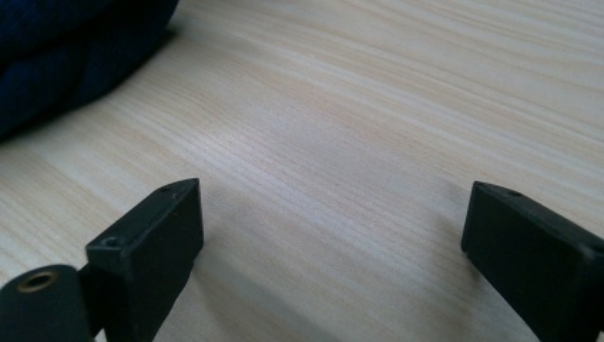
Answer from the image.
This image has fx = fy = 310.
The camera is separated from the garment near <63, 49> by 12 centimeters.
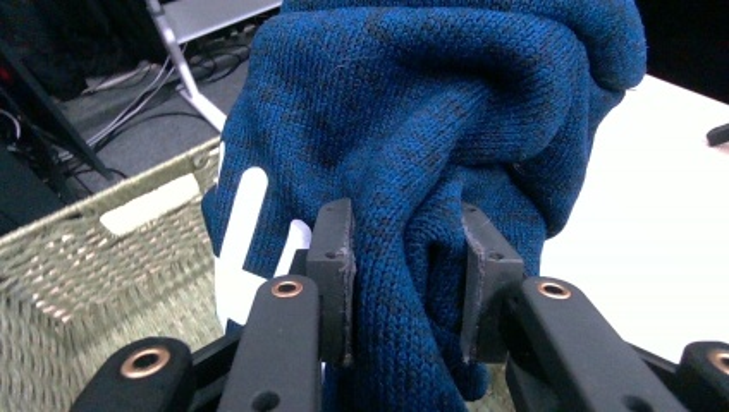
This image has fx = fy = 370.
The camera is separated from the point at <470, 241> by 8 centimeters.
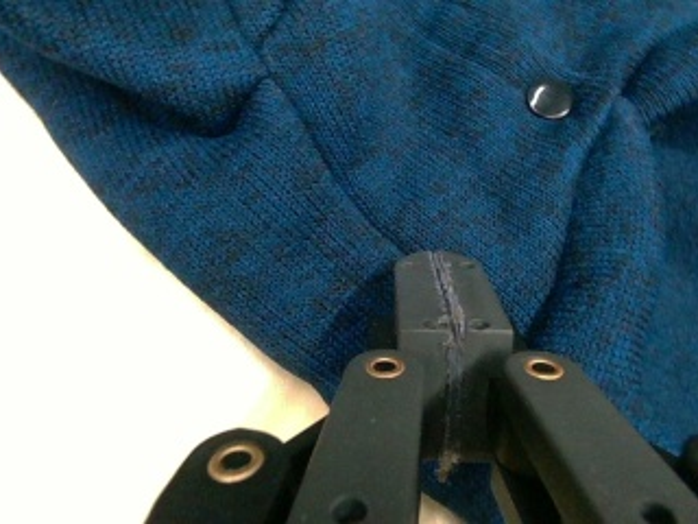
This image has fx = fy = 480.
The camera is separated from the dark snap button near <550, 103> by 15 centimeters.
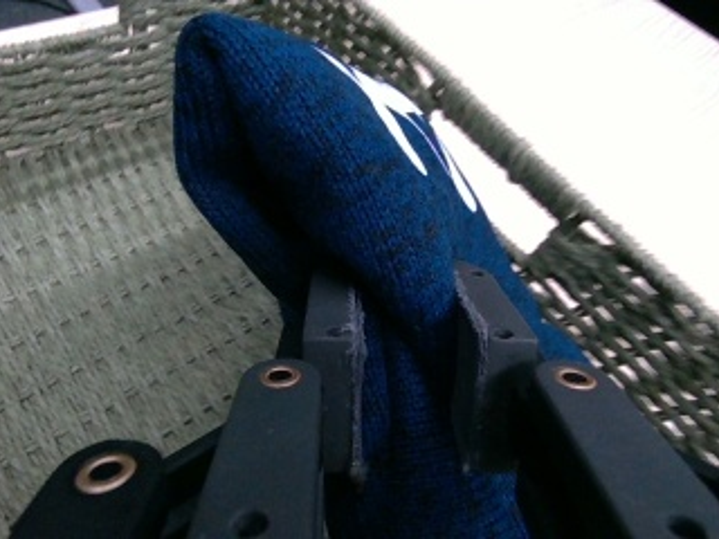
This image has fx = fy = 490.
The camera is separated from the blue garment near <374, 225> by 9 centimeters.
